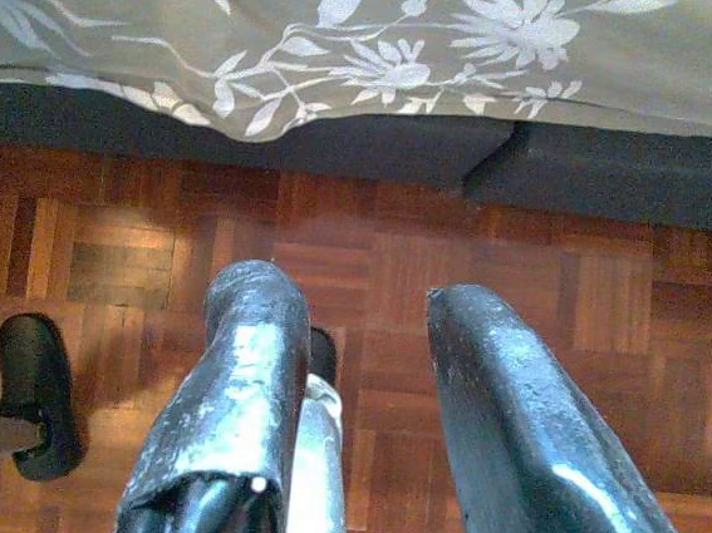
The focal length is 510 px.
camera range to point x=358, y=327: 0.689 meters.
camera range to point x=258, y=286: 0.085 meters.
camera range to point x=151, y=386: 0.651 meters.
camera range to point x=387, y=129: 0.468 meters.
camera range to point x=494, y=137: 0.464 meters.
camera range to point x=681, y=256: 0.748 meters.
